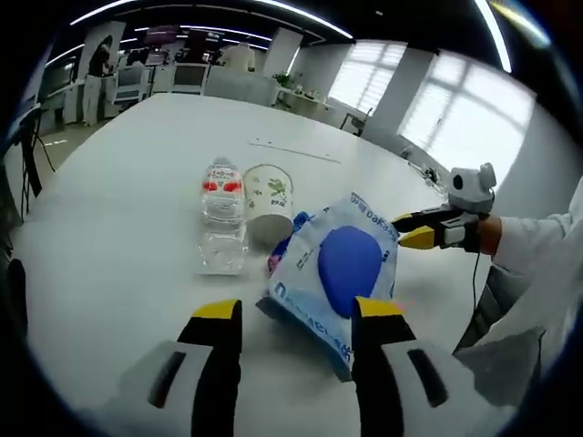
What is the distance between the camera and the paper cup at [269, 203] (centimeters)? 20.4
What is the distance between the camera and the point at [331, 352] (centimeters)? 11.6
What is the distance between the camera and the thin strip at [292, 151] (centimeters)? 50.0
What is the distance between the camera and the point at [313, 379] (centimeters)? 12.7
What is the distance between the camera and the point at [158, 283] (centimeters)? 14.1
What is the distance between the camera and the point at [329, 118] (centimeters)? 323.9
